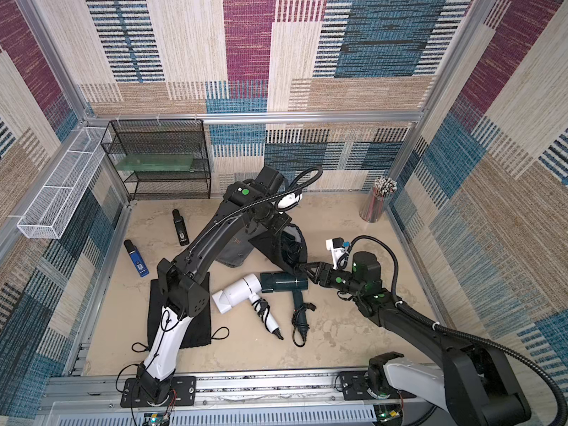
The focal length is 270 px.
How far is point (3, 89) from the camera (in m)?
0.639
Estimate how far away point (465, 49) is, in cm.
78.7
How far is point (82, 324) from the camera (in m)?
0.928
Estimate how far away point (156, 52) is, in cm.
79.5
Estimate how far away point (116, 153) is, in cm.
109.2
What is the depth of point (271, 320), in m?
0.843
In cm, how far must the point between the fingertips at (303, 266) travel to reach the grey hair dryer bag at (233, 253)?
29.2
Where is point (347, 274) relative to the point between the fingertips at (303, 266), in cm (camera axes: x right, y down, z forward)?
9.9, 0.4, -10.3
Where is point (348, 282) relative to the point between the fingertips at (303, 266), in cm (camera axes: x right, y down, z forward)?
9.7, 2.4, -11.6
